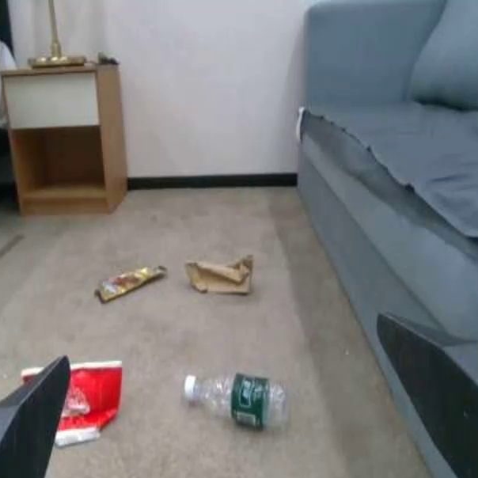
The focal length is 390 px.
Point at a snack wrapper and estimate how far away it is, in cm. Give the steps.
Location: (115, 287)
Edge pixels: (97, 294), (163, 267)
Size in the image = √((163 − 97)² + (294 − 267)²) = 71 px
Actual size ≈ 19.6 cm
Distance from the camera = focal length × actual size ÷ size in the image = 390 × 19.6 ÷ 71 = 107.7 cm
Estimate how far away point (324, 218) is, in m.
1.14
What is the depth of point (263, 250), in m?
1.24
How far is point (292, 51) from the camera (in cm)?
165.8
